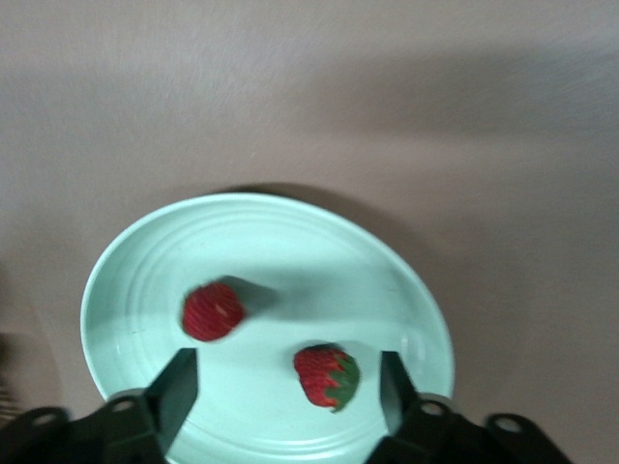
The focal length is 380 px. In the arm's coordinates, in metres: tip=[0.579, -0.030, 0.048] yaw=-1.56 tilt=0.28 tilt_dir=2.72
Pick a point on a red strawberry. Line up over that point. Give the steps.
Red strawberry: pixel (327, 371)
Going straight down, the gripper lands at: (302, 323)
Error right in the image ≈ 0.015 m
Error up in the image ≈ -0.014 m
Image right, in the arm's axes = (cos(yaw), sin(yaw)) = (cos(-1.56), sin(-1.56)) = (0.011, -1.000)
Image up, in the arm's axes = (-sin(yaw), cos(yaw)) = (1.000, 0.011)
Move = error right · image right + error up · image up = 0.015 · (0.011, -1.000) + (-0.014) · (1.000, 0.011) = (-0.014, -0.015) m
Goal = tip + move = (0.579, -0.030) + (-0.014, -0.015) = (0.565, -0.045) m
Distance to move = √((-0.014)² + (-0.015)²) = 0.021 m
Lined up before the move (within 0.02 m)? 0.021 ≥ 0.02, so no
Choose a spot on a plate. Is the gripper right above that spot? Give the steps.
Plate: pixel (346, 292)
Going straight down, the gripper lands at: (302, 323)
Error right in the image ≈ 0.023 m
Error up in the image ≈ 0.021 m
Image right, in the arm's axes = (cos(yaw), sin(yaw)) = (cos(-1.56), sin(-1.56)) = (0.011, -1.000)
Image up, in the arm's axes = (-sin(yaw), cos(yaw)) = (1.000, 0.011)
Move = error right · image right + error up · image up = 0.023 · (0.011, -1.000) + 0.021 · (1.000, 0.011) = (0.021, -0.023) m
Goal = tip + move = (0.579, -0.030) + (0.021, -0.023) = (0.600, -0.053) m
Distance to move = √(0.021² + (-0.023)²) = 0.031 m
Lined up (within 0.02 m)? 0.031 ≥ 0.02, so no
